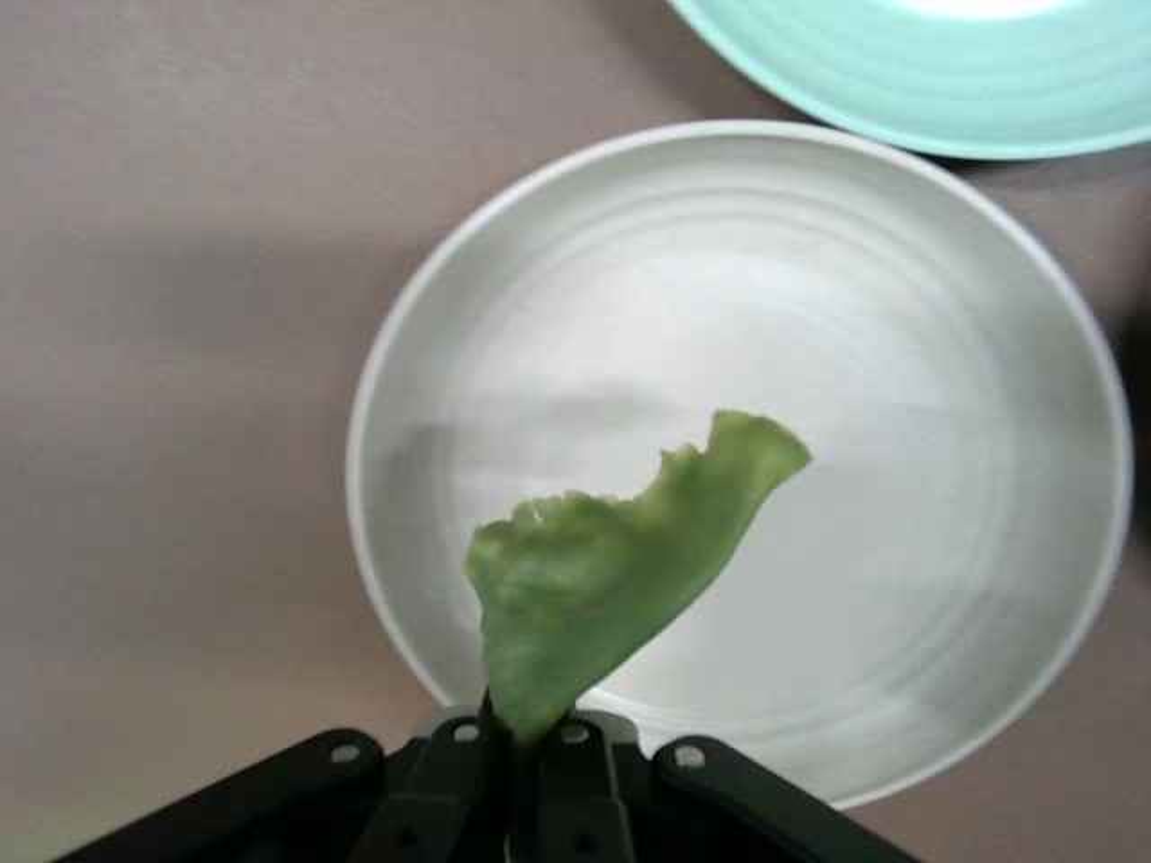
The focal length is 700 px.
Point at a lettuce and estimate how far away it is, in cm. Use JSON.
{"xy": [581, 576], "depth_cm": 12.0}
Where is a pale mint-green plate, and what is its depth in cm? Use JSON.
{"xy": [968, 80], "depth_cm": 15.0}
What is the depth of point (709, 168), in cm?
16.2
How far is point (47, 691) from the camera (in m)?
0.26
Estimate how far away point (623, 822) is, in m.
0.09
